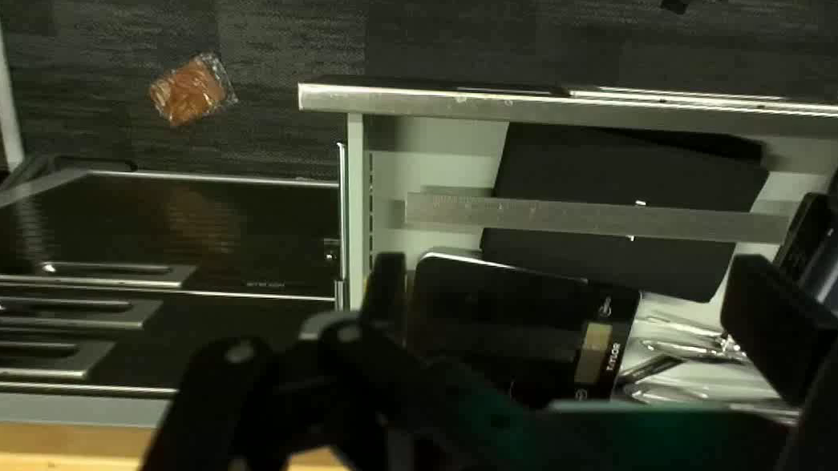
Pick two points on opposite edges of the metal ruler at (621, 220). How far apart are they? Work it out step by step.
Actual size ≈ 31.7 cm
Edges: (406, 207), (786, 230)
Size in pixels = √((786 − 406)² + (230 − 207)²) = 381 px
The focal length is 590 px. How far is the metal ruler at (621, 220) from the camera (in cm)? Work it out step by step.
Depth = focal length × actual size / size in pixels = 590 × 31.7 / 381 = 49.1 cm
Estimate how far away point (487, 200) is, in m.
0.481
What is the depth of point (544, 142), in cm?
44.9
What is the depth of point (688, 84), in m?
1.287
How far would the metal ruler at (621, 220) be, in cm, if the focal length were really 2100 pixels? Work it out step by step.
Depth = focal length × actual size / size in pixels = 2100 × 31.7 / 381 = 174.7 cm
